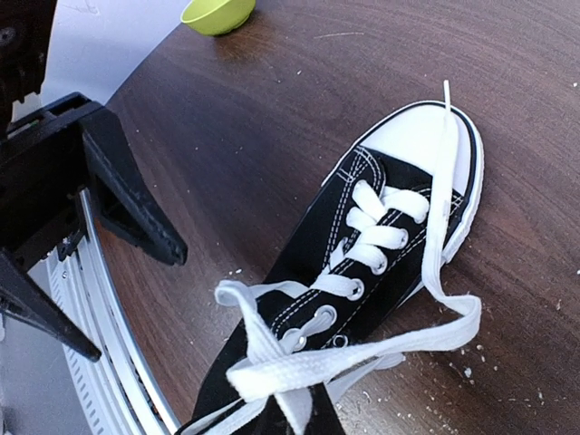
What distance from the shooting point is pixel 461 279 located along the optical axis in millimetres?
159

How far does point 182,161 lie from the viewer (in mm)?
298

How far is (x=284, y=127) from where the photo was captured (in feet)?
0.843

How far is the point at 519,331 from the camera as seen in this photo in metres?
0.133

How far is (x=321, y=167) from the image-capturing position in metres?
0.226

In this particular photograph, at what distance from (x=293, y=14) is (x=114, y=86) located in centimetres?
40.0

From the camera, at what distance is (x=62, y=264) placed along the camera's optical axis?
339 mm

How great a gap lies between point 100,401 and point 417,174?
13.60 inches

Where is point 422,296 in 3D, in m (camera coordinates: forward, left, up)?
(0.165, -0.075, -0.047)

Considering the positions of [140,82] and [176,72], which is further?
[140,82]

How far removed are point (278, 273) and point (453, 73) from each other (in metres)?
0.204

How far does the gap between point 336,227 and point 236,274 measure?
3.67 inches

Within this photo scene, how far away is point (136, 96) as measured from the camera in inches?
16.42

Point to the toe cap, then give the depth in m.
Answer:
[408,134], 0.160 m

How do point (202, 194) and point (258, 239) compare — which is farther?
point (202, 194)

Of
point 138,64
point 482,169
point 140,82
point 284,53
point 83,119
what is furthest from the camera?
point 138,64

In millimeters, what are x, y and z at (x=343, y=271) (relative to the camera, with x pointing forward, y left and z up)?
(132, -21, -24)

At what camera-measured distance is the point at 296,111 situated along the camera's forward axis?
0.846 ft
